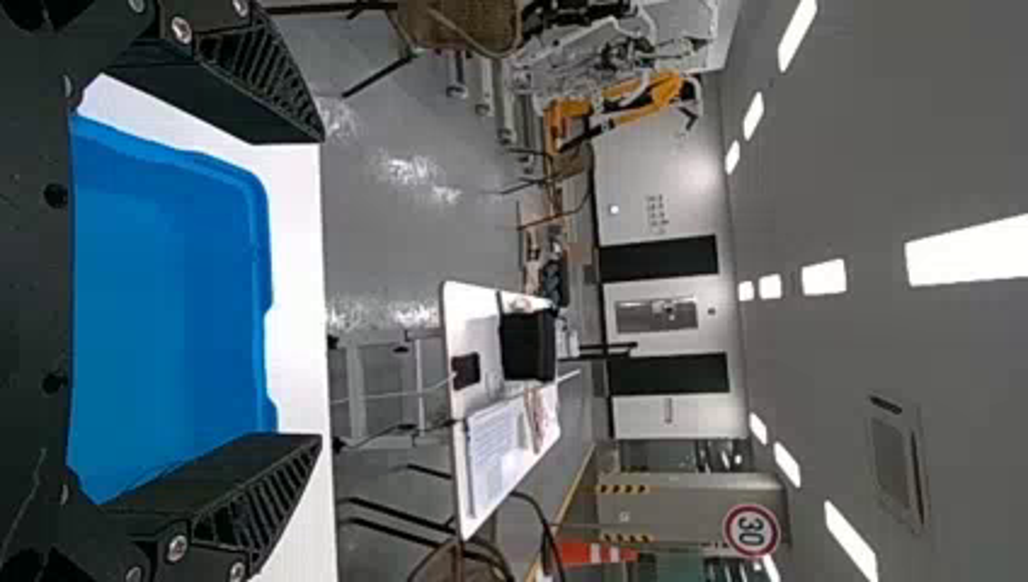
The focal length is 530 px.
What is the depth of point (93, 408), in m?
0.383
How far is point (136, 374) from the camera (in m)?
0.415
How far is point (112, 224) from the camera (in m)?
0.408
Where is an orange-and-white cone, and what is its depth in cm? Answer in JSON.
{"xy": [580, 551], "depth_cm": 447.7}
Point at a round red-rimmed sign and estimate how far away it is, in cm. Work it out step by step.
Pixel: (750, 527)
Endpoints: (723, 531), (779, 531)
Size in the image = 779 − 723 = 56 px
Actual size ≈ 45.9 cm
Distance = focal length × actual size ÷ size in the image = 530 × 45.9 ÷ 56 = 434.4 cm
